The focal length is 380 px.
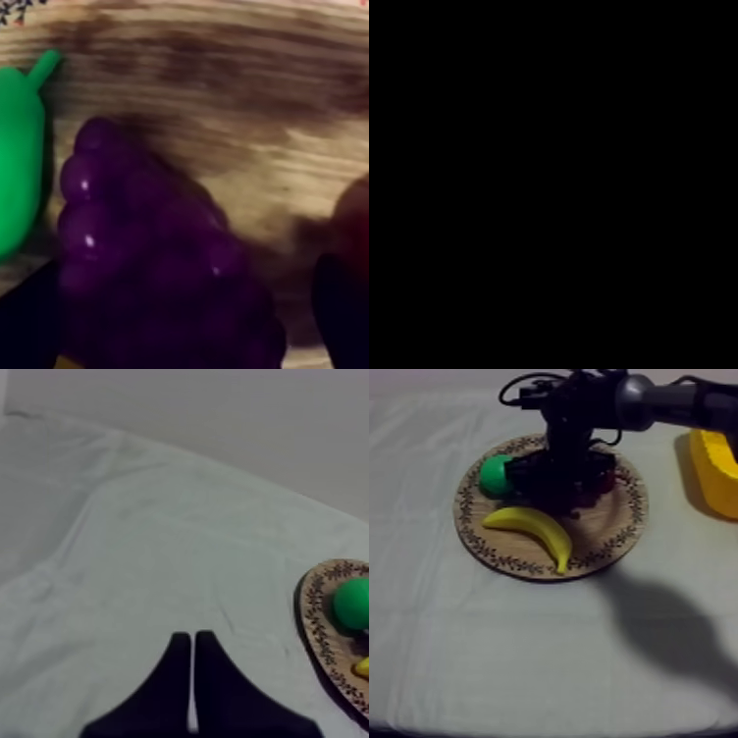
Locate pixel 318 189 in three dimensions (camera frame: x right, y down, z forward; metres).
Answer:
(0.050, 0.002, 0.137)

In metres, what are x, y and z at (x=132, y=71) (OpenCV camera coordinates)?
(-0.020, -0.042, 0.139)

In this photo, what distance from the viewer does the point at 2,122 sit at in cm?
10.9

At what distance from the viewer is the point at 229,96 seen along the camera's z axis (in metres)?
0.137

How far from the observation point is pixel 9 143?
10.9cm

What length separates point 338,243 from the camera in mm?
137

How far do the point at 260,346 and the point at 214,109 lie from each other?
0.274ft

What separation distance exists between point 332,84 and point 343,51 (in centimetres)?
1.4

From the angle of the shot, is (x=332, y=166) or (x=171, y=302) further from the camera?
(x=332, y=166)

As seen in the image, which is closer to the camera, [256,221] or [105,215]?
[105,215]

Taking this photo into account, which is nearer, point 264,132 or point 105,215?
point 105,215

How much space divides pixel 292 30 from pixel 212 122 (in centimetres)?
4.7

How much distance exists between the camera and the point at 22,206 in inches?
4.47

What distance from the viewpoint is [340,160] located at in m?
0.136

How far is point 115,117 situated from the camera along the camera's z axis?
0.142 m

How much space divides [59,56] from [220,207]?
0.085 m

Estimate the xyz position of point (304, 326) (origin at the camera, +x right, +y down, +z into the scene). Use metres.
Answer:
(0.048, 0.057, 0.140)

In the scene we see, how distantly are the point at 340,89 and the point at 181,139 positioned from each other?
0.205 feet

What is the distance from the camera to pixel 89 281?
0.343ft

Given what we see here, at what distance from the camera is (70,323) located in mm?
107
